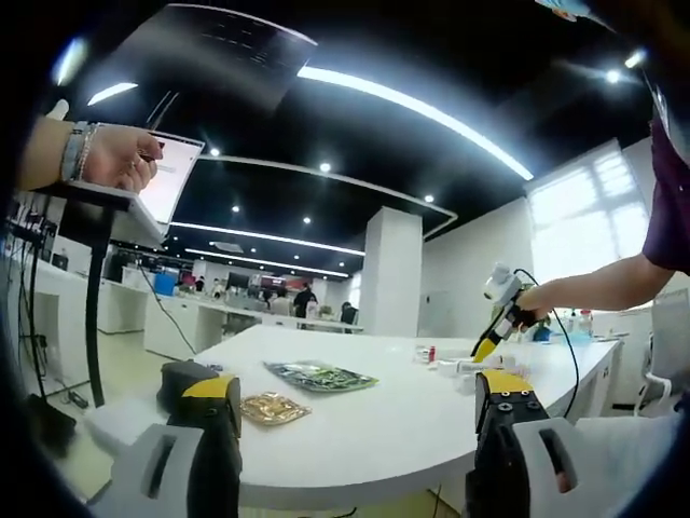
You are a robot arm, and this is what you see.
- Relative to the camera, is the green packet seen at (320, 377) nearer than the gold packet seen at (270, 408)?
- nope
- What distance is the surface at (373, 327) from the camera at (feet)?
- 9.0 feet
- How distant is the green packet seen at (320, 377) from the gold packet seen at (270, 408) (feet)?
- 0.4 feet
- how far between the surface at (216, 152) and the surface at (167, 329)
(Unit: feet)
- 7.7 feet
- Depth of the surface at (418, 182) from the viewer (feet)?
- 9.2 feet
- Tell me how far into the scene the surface at (167, 329) sits, measured from the camera. (Unit: feet)
- 6.1 feet
